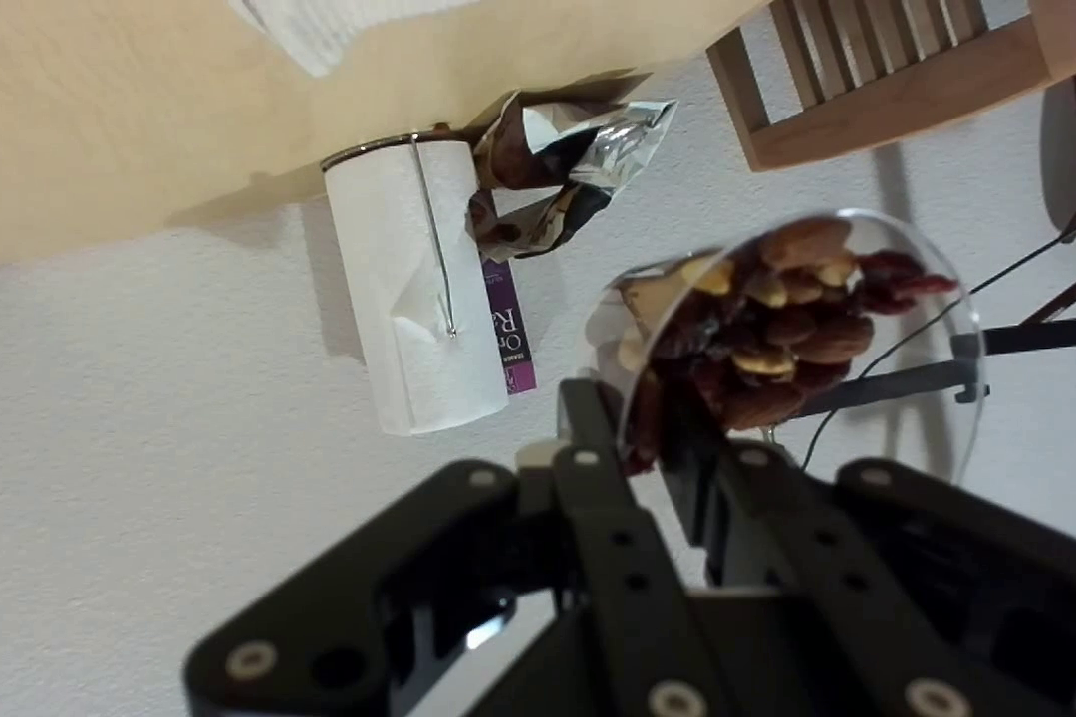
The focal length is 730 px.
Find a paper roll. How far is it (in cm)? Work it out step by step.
Position in the image: (436, 374)
Edge pixels: (393, 146), (454, 426)
Apparent size = √((454 - 393)² + (426 - 146)²) = 287 px
Physical size ≈ 28.6 cm
Distance from the camera = focal length · physical size / apparent size = 730 · 28.6 / 287 = 72.7 cm
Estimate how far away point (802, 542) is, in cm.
9.7
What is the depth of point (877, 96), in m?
0.720
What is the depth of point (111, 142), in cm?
50.9
